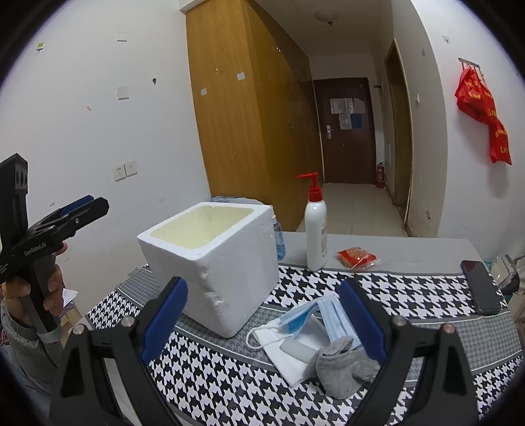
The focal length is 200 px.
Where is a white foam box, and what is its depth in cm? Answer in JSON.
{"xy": [229, 262], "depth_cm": 25.7}
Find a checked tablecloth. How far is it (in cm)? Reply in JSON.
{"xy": [409, 295], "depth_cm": 27.6}
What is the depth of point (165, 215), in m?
1.32
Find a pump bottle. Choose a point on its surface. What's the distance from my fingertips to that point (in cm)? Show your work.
Where the fingertips would meet: at (264, 278), depth: about 12.9 cm
Pump bottle: at (315, 229), depth: about 36.7 cm
Forward = object depth - fingertip depth = 36.7 - 12.9 = 23.8 cm
Right of the fingertips: about 9.8 cm
Down from the fingertips: about -2.4 cm
Total distance = sqrt(forward^2 + right^2 + down^2) = sqrt(23.8^2 + 9.8^2 + (-2.4)^2) = 25.9 cm
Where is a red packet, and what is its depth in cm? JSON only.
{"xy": [355, 257], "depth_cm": 38.3}
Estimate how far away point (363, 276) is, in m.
0.36
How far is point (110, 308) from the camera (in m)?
0.35
